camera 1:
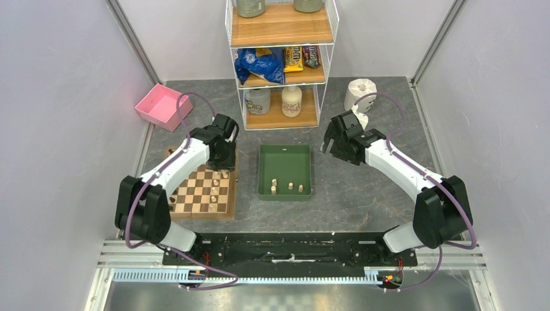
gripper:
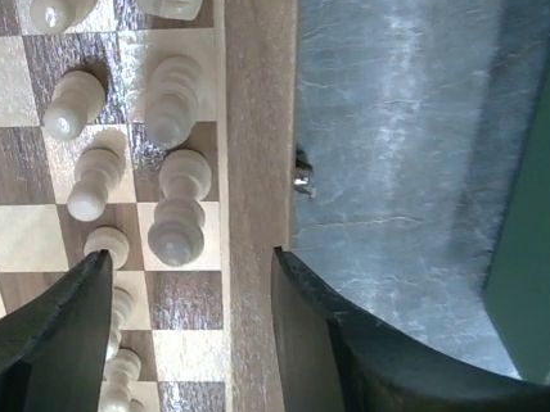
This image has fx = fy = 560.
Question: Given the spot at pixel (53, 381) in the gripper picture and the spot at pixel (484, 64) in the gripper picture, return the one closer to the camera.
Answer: spot at pixel (53, 381) in the gripper picture

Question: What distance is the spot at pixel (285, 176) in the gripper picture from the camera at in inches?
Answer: 7.7

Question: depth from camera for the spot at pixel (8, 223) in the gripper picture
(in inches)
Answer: 7.7

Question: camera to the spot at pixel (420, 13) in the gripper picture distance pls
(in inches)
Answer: 7.7

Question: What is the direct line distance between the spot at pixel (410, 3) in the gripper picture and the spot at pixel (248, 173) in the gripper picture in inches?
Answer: 3.1

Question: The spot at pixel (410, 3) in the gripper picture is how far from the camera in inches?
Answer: 7.6

